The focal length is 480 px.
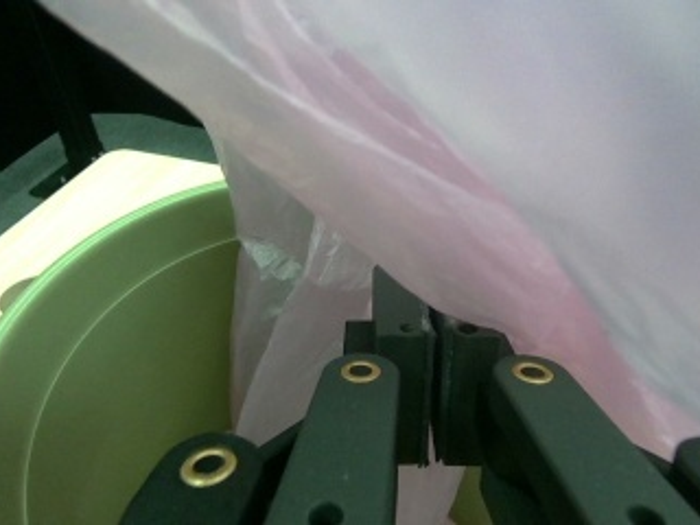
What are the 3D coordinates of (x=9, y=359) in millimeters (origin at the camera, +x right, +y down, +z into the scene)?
(-115, 33, 166)

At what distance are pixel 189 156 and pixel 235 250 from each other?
5.073 ft

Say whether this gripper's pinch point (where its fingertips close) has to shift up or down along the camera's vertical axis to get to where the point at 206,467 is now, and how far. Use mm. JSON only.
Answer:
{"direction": "down", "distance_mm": 17}

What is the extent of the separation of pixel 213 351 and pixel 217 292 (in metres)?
0.04

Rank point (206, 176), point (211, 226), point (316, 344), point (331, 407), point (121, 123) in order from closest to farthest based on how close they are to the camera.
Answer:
point (331, 407)
point (316, 344)
point (211, 226)
point (206, 176)
point (121, 123)

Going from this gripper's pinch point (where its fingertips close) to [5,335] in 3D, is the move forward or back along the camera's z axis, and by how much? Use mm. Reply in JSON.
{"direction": "forward", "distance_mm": 53}

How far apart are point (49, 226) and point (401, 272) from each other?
1.737ft

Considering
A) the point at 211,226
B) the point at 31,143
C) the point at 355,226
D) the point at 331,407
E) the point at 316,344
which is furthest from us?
the point at 31,143

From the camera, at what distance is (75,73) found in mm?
1505

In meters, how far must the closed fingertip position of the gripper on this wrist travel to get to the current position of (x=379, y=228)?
0.03

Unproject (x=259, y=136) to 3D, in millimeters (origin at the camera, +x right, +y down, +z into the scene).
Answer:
(-17, -24, 93)

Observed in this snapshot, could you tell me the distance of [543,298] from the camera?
9.3cm

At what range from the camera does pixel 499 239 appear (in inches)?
3.52

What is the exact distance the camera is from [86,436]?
19.8 centimetres

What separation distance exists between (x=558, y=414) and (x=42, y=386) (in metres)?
0.19

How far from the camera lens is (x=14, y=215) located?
155.5 cm

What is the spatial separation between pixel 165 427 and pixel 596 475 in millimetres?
238

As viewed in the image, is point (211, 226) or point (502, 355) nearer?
point (502, 355)

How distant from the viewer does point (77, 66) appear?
153.5cm

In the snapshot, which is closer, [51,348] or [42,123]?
[51,348]

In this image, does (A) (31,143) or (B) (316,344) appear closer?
(B) (316,344)

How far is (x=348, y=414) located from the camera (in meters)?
0.06

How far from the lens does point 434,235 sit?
90 millimetres

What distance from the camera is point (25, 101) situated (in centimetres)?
146.0

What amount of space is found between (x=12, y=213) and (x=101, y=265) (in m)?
1.68

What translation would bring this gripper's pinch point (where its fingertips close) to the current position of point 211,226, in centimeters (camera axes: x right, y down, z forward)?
(-8.4, -2.5, 12.7)

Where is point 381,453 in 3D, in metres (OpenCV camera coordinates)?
(0.004, 0.022, 0.055)
